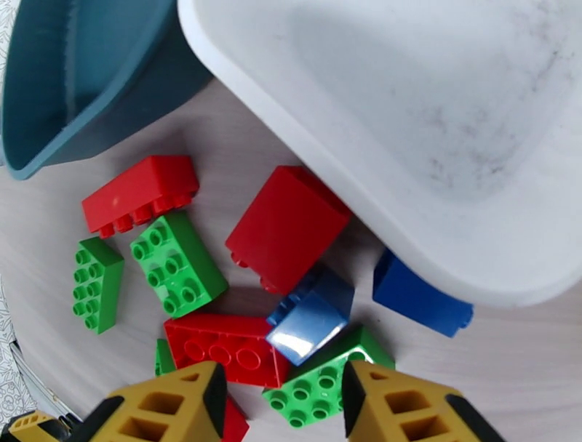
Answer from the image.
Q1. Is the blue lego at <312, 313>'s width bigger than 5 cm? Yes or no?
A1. no

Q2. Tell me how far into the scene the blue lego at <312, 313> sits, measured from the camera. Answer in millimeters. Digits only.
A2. 111

